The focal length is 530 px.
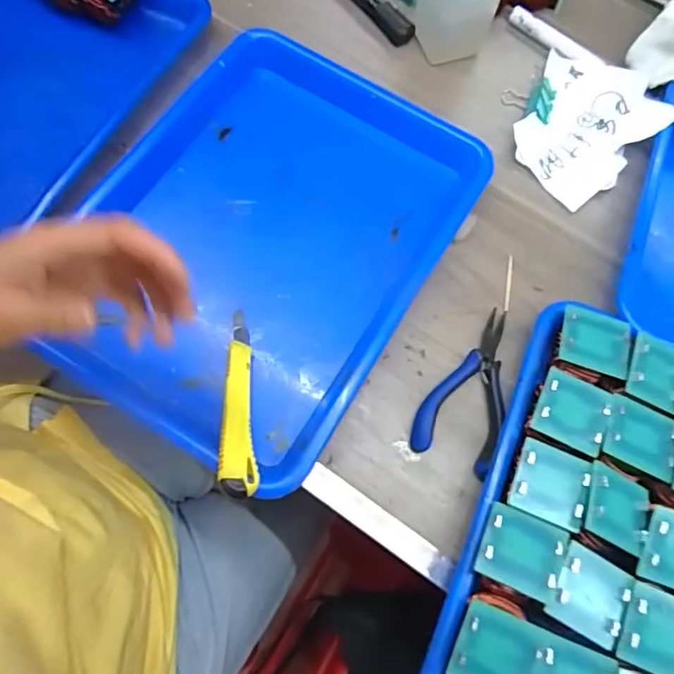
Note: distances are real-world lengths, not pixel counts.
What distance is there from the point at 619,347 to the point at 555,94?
0.268 m

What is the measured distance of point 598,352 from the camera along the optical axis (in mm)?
366

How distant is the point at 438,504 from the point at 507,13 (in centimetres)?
47.9

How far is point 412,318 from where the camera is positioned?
419 millimetres

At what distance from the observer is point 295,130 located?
47.1 cm

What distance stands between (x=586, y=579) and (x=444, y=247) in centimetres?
25.9

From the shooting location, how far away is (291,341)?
41.3 centimetres

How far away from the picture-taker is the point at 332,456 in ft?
1.245

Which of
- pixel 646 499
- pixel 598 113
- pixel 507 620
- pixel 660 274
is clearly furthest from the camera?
pixel 598 113

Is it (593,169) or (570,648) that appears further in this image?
(593,169)

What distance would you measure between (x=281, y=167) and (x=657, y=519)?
38.3 centimetres

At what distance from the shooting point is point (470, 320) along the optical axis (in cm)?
42.2

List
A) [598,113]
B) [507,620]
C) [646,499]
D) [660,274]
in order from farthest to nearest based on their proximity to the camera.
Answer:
[598,113], [660,274], [646,499], [507,620]

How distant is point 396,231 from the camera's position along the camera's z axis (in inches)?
17.63

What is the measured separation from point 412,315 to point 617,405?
0.514 feet

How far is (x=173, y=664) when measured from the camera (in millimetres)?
408

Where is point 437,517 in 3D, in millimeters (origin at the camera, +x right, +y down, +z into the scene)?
(70, 126, 367)

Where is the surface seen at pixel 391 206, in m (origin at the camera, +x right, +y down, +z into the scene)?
(0.047, -0.112, 0.453)

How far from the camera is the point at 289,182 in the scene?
0.454m

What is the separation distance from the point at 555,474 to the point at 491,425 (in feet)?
0.221

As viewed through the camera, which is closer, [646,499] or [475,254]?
[646,499]

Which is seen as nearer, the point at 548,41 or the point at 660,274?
the point at 660,274

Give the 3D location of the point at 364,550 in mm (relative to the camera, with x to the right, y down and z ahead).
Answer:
(34, 263, 653)
